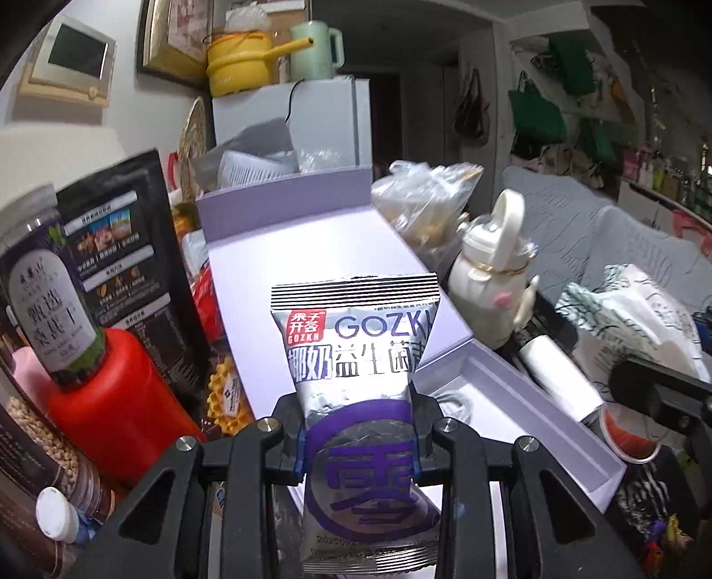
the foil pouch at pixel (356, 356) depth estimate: 8.5 cm
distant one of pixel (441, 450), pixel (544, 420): pixel (544, 420)
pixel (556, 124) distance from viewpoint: 122.8 cm
